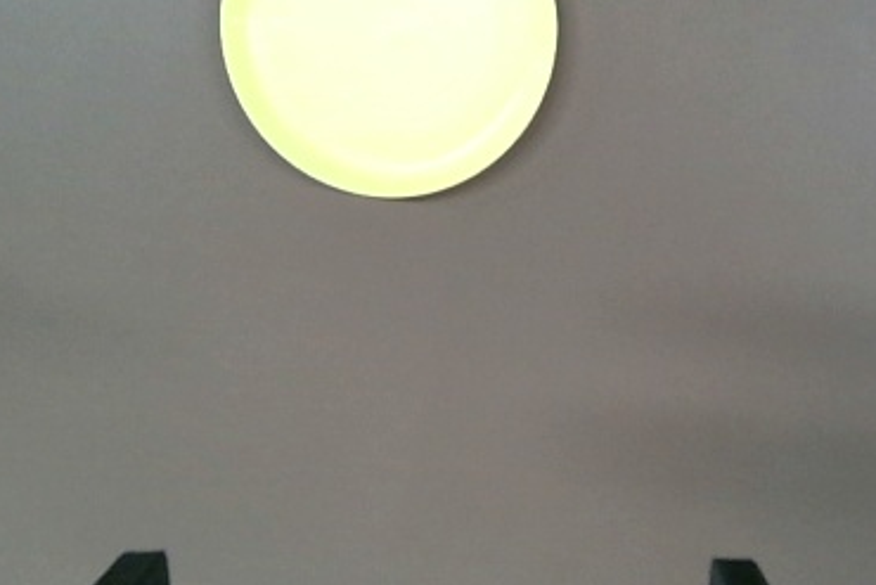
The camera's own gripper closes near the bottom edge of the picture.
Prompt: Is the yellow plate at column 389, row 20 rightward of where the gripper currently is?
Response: Nope.

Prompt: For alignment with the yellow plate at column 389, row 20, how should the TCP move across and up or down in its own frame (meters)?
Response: Left 0.05 meters, up 0.15 meters.

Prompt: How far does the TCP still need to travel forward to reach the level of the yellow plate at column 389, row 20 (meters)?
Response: Roughly 0.37 meters.

